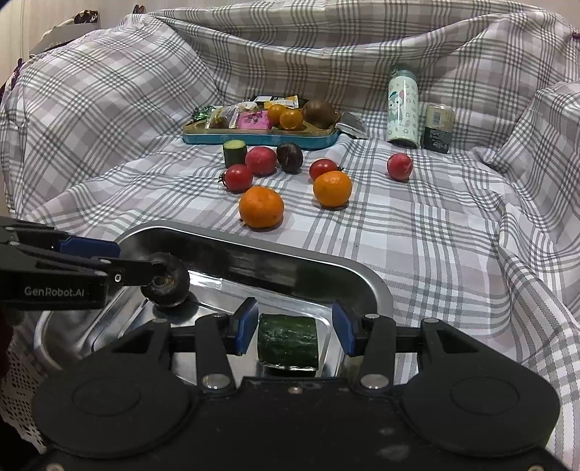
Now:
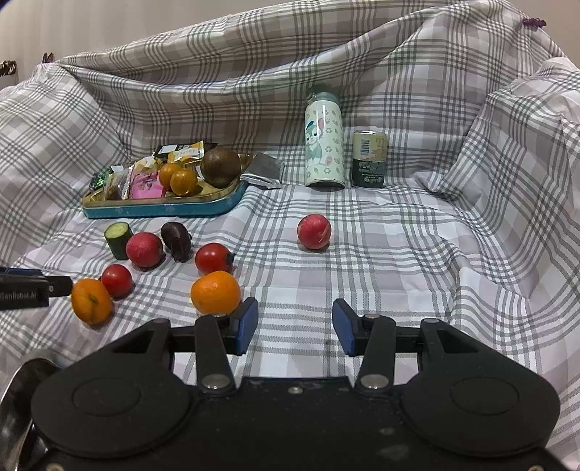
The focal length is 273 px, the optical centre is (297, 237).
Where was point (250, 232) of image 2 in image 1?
[347, 163]
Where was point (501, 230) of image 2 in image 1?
[539, 197]
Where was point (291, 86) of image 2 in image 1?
[379, 61]
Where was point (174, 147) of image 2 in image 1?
[269, 98]
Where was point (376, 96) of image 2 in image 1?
[447, 79]
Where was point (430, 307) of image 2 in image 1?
[483, 228]
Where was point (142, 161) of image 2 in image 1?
[242, 103]
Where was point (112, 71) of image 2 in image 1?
[212, 26]
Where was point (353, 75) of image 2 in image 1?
[430, 60]
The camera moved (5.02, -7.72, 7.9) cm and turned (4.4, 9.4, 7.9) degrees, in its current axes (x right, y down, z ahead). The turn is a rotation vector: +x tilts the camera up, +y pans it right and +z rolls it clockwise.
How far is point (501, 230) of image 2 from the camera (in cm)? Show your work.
In image 1: (539, 197)
Lens distortion: too large to triangulate
Depth ≈ 27.7 cm
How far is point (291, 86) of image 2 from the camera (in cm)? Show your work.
In image 1: (379, 61)
Lens distortion: too large to triangulate
Depth ≈ 41.8 cm
